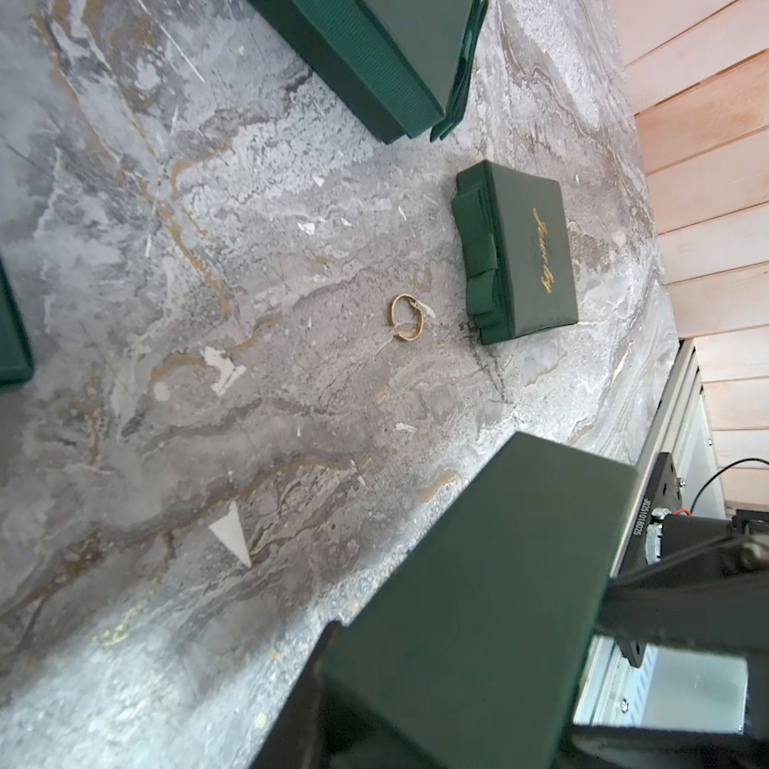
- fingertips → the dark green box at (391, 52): 6.6 in.
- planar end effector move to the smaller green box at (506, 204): 2.0 in right / 2.7 in up.
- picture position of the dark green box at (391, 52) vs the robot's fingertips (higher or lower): Higher.
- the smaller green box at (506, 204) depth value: 8.7 in.
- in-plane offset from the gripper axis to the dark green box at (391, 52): 0.2 in left / 4.7 in up.
